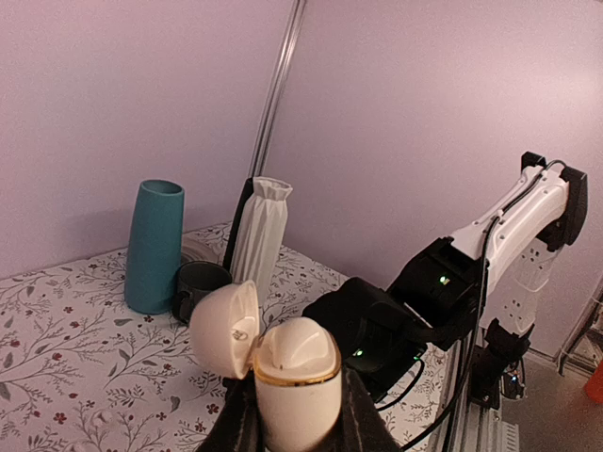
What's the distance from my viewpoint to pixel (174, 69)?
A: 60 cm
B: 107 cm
A
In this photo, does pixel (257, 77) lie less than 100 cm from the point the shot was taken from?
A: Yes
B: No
A
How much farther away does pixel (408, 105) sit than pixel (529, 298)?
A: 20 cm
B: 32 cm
B
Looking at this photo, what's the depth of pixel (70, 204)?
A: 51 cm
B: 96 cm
A
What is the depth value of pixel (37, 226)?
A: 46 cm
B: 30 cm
A
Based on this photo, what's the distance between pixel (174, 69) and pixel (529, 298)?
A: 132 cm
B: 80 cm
B
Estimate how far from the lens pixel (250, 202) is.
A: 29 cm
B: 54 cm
B
